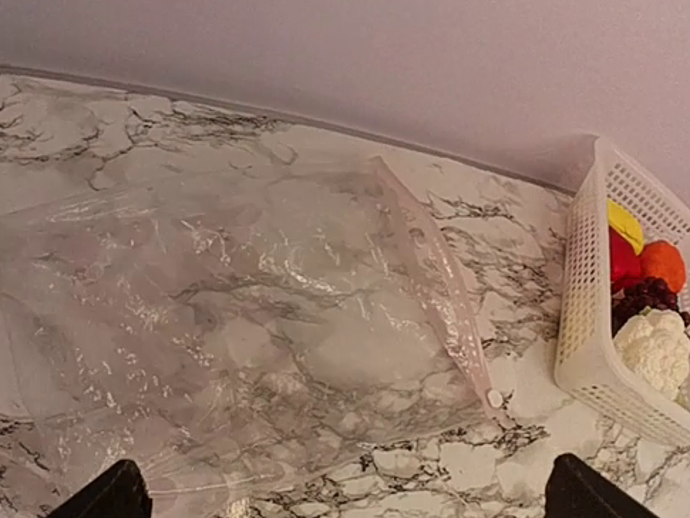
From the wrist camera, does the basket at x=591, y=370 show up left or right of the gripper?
Right
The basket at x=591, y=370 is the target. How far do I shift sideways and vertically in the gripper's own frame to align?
217 mm to the right, 172 mm down
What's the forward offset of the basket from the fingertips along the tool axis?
About 230 mm
